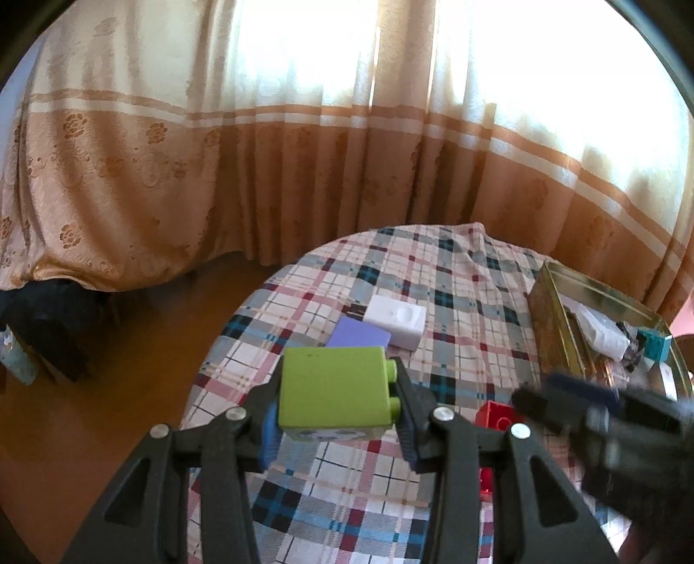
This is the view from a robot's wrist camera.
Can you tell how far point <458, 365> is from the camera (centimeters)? 19
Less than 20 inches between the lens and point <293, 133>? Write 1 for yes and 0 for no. 0
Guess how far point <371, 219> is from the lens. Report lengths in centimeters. 72
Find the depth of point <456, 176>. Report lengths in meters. 0.53
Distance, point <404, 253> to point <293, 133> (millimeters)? 679
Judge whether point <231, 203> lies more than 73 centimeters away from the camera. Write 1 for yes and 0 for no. 1
